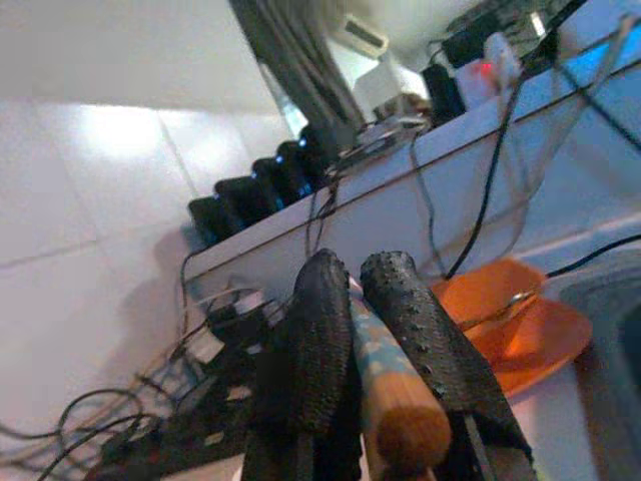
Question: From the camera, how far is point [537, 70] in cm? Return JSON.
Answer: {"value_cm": 45.6}

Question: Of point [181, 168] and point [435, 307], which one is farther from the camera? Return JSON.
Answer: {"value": "point [181, 168]"}

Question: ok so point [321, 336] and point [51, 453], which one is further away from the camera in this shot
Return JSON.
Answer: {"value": "point [51, 453]"}

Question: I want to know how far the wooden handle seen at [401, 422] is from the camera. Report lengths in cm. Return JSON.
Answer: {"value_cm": 5.3}

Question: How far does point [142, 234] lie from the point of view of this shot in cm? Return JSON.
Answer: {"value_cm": 78.9}

